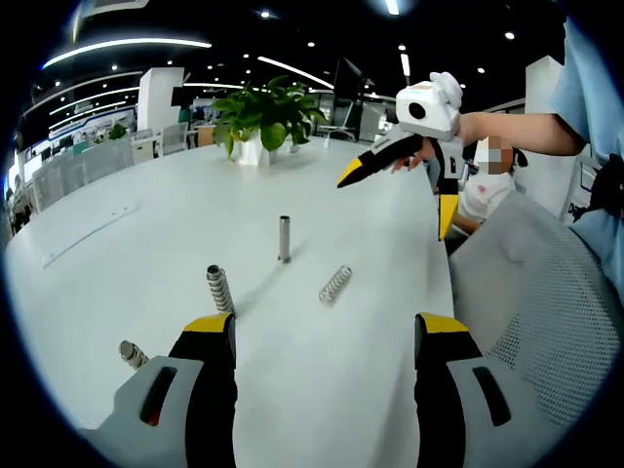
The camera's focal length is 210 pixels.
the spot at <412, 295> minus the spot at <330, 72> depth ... -427.6 centimeters.
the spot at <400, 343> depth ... 15.9 centimeters.
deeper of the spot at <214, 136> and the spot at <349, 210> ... The spot at <214, 136>.
